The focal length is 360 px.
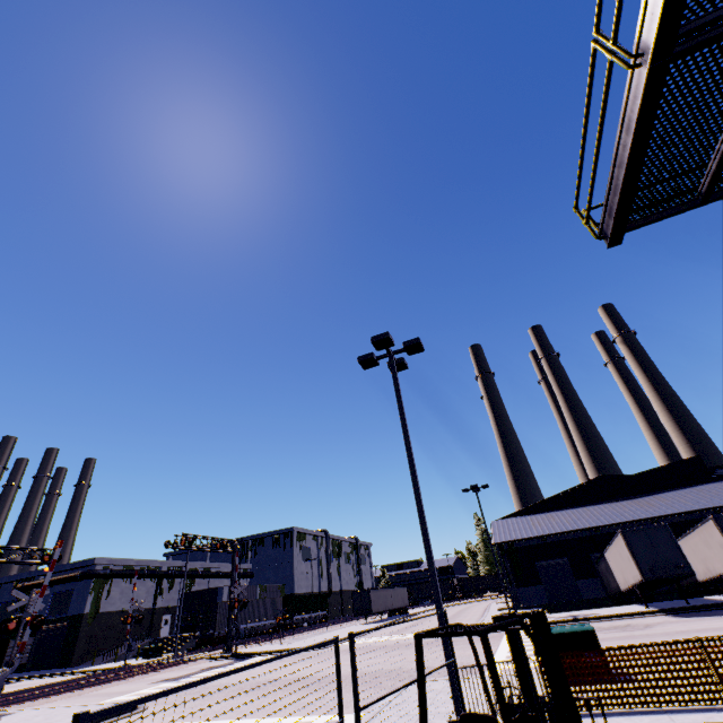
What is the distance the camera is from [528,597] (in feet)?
115

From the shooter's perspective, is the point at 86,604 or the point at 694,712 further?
the point at 86,604

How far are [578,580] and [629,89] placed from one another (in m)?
41.7

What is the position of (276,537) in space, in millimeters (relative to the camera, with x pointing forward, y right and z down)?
(70000, -16516, 34016)

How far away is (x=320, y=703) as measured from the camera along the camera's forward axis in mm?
12195

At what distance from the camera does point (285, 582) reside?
65.3 meters

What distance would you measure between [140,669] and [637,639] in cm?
3309

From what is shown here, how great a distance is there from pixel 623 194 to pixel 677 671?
30.6 feet

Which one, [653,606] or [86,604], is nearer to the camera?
[653,606]

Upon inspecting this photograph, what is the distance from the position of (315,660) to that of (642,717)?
68.7 ft

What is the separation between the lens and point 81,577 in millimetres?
43281

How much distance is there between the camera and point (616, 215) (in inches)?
244

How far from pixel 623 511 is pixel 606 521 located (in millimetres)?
2704

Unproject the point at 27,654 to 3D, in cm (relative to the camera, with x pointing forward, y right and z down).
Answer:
(3656, -3376, 2965)

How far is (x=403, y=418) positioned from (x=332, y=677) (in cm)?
1339

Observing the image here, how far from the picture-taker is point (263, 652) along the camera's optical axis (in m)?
28.7

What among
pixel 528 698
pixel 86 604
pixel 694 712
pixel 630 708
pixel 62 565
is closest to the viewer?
pixel 528 698

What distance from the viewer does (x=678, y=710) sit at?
6.97 meters

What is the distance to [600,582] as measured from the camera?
110ft

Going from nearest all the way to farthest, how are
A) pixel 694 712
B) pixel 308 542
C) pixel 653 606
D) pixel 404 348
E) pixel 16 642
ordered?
pixel 694 712
pixel 404 348
pixel 16 642
pixel 653 606
pixel 308 542

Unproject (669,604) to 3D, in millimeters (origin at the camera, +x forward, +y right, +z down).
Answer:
(23109, 19679, 15563)

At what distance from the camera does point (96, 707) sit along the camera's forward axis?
15.1 meters
